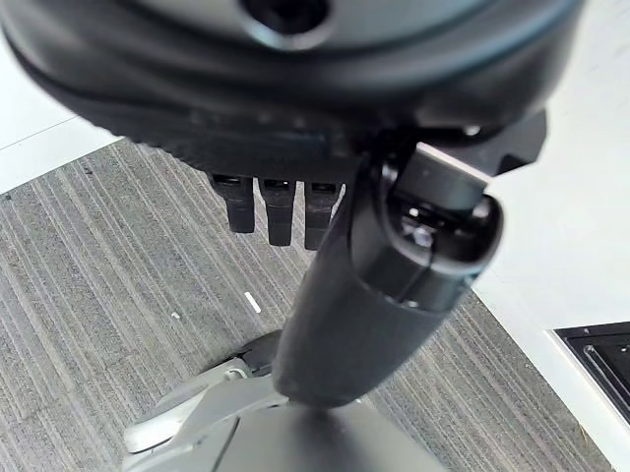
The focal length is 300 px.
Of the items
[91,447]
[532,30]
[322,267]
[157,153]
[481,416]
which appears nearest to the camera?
[532,30]

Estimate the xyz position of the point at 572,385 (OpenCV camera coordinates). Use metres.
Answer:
(0.481, 0.273, 0.587)

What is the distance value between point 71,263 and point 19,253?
0.094 meters

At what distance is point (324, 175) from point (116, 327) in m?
0.636

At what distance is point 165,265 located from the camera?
1.954 ft

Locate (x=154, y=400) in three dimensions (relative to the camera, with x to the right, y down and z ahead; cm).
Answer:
(-30.9, 27.1, 53.0)

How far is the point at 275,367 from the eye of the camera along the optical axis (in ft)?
0.296

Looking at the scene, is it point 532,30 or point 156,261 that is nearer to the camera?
point 532,30

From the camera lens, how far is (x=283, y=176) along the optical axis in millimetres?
78

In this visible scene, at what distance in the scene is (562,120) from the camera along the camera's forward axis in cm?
36.3

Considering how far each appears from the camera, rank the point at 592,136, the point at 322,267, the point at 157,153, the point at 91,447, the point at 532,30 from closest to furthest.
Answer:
the point at 532,30 → the point at 322,267 → the point at 592,136 → the point at 91,447 → the point at 157,153

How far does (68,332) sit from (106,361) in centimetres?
8.7

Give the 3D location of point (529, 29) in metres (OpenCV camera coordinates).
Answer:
(0.027, -0.030, 0.040)

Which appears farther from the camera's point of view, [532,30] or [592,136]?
[592,136]

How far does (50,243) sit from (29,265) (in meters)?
0.051

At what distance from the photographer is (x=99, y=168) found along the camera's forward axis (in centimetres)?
62.5

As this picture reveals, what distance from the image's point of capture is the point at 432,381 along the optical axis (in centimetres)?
57.5

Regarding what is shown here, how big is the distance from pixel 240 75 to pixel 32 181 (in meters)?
0.806

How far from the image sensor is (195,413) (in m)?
0.169

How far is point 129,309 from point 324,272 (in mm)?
632

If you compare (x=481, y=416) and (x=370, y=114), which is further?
(x=481, y=416)

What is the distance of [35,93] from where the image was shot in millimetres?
497

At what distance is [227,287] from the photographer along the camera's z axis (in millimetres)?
605
